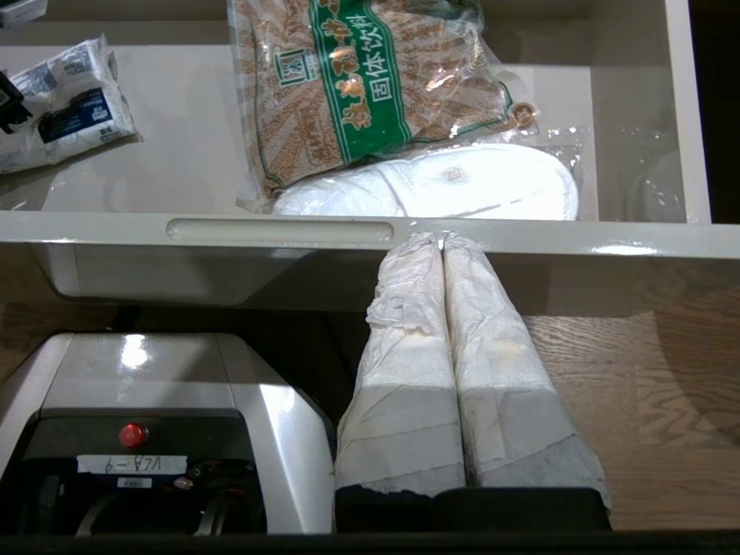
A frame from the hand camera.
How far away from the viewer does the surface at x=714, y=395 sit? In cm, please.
Approx. 69.2 centimeters
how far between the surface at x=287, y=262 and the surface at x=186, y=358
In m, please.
Approx. 0.366 meters
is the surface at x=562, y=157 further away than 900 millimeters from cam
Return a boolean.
False
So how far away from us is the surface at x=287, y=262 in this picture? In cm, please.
Approx. 28.9 centimeters
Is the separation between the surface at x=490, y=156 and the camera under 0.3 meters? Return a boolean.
False
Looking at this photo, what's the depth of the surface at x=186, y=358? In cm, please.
Approx. 59.8 centimeters
